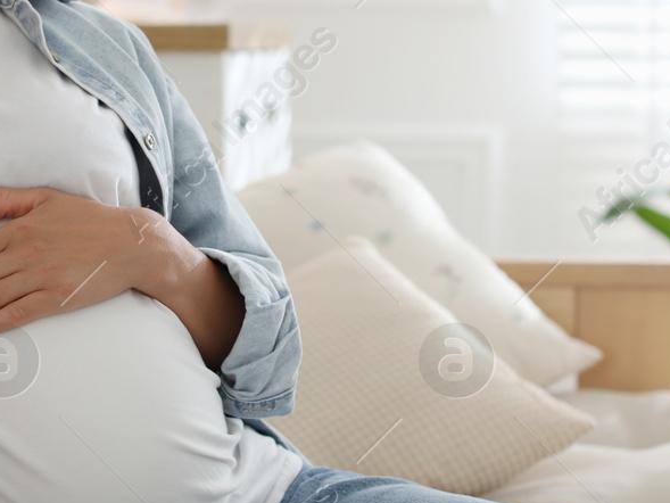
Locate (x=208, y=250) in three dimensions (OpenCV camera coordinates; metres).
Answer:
(-0.12, 0.00, 1.27)

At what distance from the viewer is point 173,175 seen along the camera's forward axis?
1.32m

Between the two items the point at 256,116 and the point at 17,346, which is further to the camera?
the point at 256,116

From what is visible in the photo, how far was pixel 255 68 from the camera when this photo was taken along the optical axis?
8.07ft

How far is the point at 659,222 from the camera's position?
3048 mm

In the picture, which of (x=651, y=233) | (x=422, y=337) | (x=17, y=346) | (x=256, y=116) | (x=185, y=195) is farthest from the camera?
(x=651, y=233)

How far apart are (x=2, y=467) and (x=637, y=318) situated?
4.40ft

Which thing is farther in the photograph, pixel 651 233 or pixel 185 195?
pixel 651 233

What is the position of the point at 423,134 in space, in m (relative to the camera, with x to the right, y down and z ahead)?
(0.23, -0.30, 3.52)

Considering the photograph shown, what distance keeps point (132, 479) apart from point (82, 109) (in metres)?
0.34

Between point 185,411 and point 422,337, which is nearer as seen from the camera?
point 185,411

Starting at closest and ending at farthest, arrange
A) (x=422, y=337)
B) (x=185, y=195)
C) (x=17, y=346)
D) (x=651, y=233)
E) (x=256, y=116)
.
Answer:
(x=17, y=346) → (x=185, y=195) → (x=422, y=337) → (x=256, y=116) → (x=651, y=233)

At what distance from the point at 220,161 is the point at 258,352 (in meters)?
0.97

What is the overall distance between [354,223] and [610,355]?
0.47 meters

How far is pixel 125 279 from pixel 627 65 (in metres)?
2.60

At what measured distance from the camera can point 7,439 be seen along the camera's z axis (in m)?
1.04

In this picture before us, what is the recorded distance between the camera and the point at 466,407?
69.5 inches

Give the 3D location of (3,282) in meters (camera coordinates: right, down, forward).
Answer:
(-0.26, 0.02, 1.05)

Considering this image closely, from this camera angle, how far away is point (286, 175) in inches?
83.4

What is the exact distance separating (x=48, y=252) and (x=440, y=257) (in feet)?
3.45

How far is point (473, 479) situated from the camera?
5.67ft

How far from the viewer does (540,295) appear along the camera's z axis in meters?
2.15

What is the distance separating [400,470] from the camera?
171 centimetres
